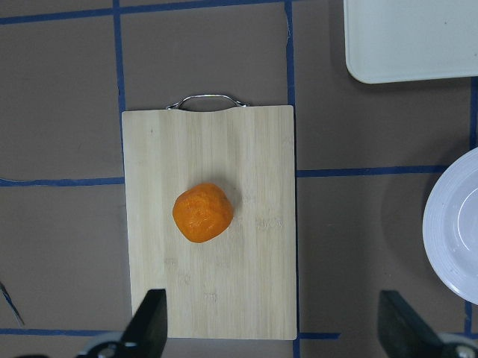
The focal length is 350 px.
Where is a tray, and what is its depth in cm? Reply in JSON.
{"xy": [411, 45], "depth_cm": 45.7}
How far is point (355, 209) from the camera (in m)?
0.486
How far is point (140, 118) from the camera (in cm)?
49.4
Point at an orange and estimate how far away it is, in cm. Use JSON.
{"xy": [202, 212], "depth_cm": 42.4}
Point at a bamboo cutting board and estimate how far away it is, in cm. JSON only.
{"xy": [225, 298], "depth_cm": 50.3}
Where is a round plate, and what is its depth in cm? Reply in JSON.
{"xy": [455, 223], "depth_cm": 46.1}
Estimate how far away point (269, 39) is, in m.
0.475
